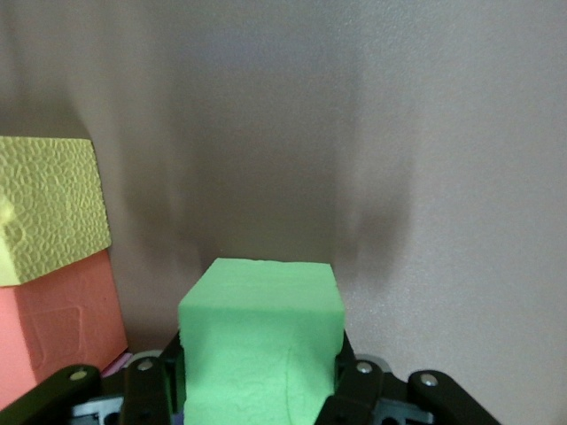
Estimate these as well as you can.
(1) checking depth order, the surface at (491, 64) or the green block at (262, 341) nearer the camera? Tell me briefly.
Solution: The green block at (262, 341) is closer.
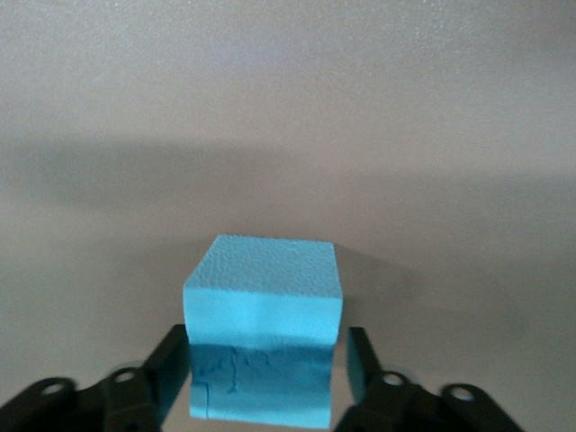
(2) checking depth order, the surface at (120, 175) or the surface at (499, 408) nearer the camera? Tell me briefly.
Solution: The surface at (499, 408) is closer.
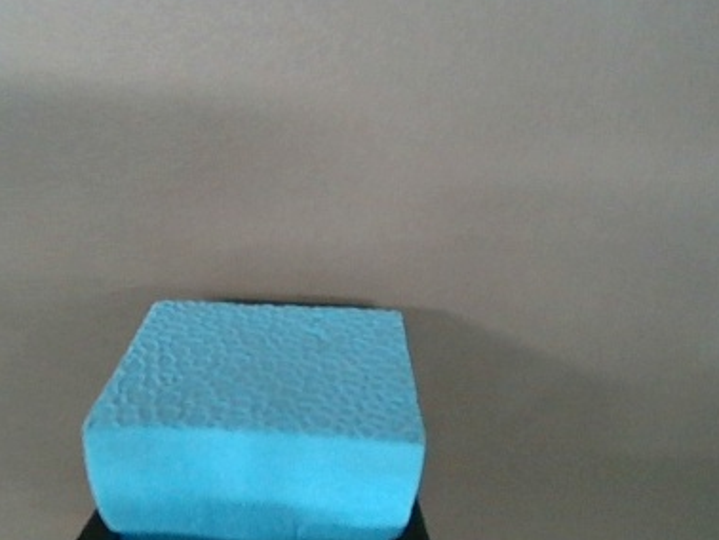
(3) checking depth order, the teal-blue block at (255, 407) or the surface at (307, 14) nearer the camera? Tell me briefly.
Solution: The teal-blue block at (255, 407) is closer.
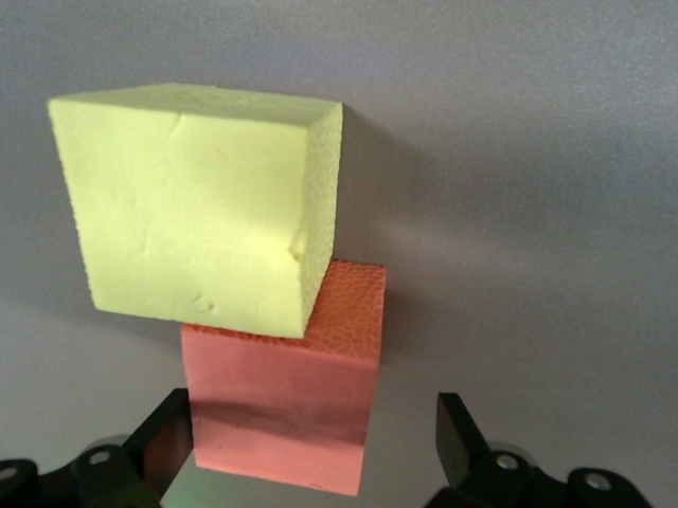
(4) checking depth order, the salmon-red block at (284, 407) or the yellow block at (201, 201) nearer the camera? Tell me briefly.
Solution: The yellow block is closer.
